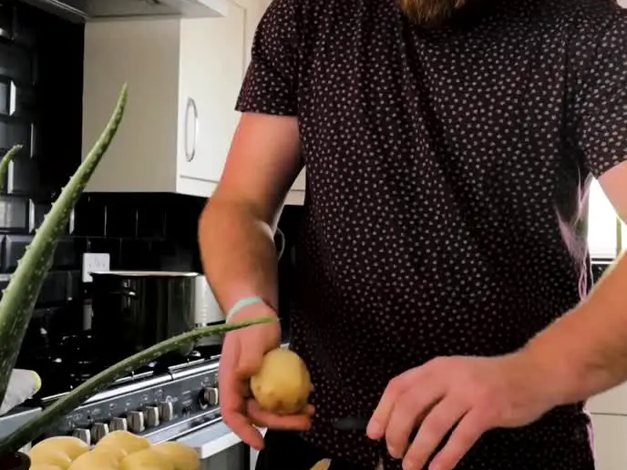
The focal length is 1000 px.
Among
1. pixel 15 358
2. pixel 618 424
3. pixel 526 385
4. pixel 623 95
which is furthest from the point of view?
pixel 618 424

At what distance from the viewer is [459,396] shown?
889mm

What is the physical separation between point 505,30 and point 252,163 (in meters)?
0.38

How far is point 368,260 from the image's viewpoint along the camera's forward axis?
1.24 m

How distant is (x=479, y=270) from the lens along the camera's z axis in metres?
1.20

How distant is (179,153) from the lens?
2.73 metres

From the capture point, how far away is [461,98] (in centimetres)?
122

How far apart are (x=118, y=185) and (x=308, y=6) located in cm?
152

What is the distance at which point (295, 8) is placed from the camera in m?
1.35

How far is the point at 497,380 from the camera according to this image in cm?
91

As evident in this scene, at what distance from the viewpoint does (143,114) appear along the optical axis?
8.96 feet

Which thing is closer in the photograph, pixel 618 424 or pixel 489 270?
pixel 489 270

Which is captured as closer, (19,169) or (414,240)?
(414,240)

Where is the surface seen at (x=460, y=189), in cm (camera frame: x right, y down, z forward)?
(18, -6, 122)

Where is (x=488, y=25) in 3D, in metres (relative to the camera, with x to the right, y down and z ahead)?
(0.22, -0.27, 1.25)

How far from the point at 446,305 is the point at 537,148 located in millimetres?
221

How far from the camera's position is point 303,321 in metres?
1.35

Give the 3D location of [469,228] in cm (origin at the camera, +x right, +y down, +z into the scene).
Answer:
(19, -1, 121)

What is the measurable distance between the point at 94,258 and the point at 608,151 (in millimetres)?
2002

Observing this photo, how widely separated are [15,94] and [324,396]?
5.19 feet

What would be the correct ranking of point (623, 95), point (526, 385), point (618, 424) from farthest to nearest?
point (618, 424), point (623, 95), point (526, 385)

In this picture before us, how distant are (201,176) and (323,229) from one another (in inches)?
64.5

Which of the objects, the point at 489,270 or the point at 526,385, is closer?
the point at 526,385
